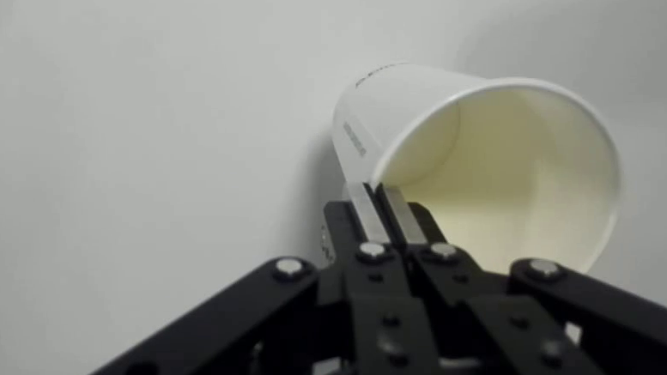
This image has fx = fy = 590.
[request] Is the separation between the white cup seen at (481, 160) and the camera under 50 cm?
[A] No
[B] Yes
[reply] B
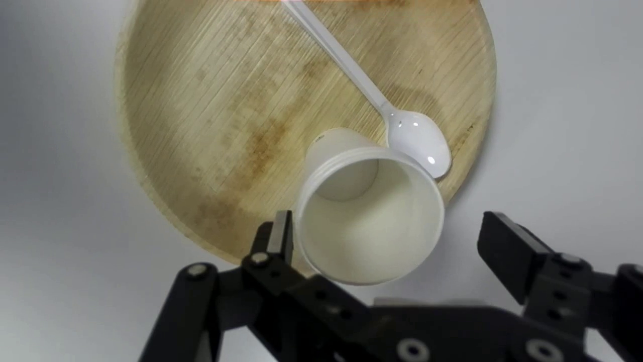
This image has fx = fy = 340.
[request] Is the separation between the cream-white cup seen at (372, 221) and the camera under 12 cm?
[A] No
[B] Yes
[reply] A
